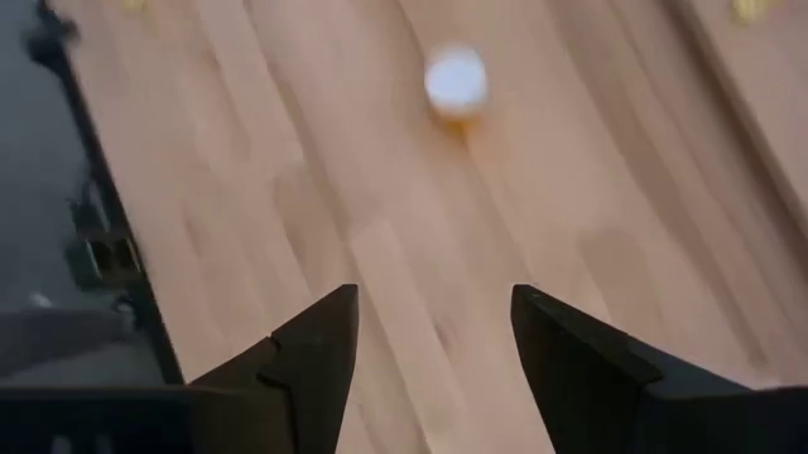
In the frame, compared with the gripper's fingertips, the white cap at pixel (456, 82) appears higher.
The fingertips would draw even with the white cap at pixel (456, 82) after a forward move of 219 mm.
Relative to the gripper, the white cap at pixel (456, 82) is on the right.
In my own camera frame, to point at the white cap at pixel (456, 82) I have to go up.
